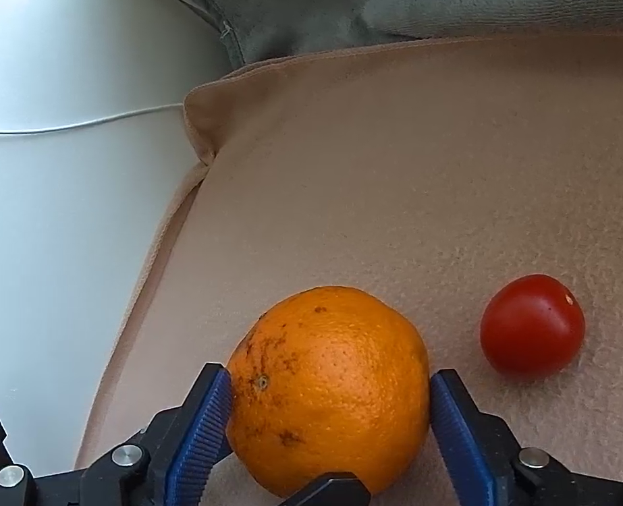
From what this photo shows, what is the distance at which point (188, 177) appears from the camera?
314mm

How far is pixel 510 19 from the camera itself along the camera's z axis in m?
0.147

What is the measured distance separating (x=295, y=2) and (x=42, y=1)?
0.597 ft

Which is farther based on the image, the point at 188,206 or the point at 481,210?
the point at 188,206

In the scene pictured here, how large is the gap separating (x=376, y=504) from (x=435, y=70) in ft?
0.662

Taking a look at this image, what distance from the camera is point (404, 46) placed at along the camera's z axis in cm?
20.5

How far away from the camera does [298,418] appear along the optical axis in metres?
0.100

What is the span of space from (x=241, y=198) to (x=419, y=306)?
0.152 metres

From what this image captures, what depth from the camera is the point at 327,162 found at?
223 mm

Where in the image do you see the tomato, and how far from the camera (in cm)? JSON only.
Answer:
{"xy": [532, 324], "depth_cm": 10.2}

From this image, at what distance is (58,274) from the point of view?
258 mm

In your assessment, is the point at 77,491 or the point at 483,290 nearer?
the point at 77,491

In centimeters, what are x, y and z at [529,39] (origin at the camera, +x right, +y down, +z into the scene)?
(10.0, -10.1, 15.5)

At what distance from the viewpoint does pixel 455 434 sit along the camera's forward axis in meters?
0.088

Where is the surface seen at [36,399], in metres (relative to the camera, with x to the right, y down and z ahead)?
(-0.210, 0.108, 0.250)

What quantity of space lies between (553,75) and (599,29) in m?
0.032

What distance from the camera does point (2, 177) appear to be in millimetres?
219

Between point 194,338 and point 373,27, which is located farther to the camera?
point 194,338
